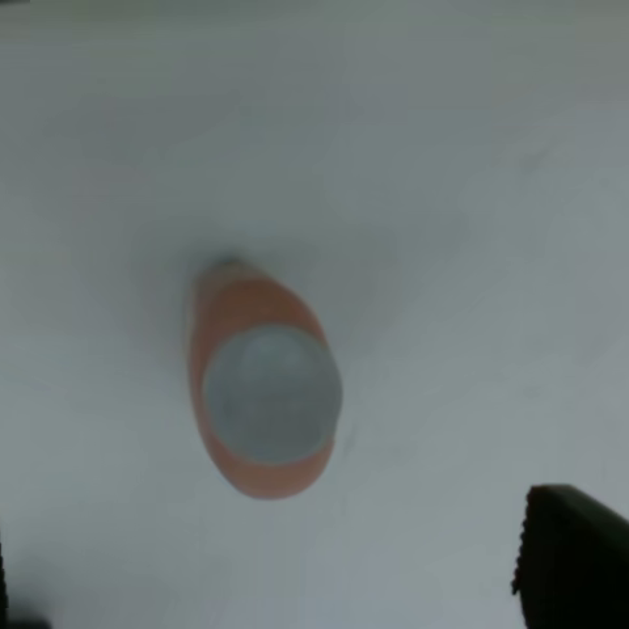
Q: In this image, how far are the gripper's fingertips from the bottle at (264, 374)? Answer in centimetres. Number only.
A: 4.1
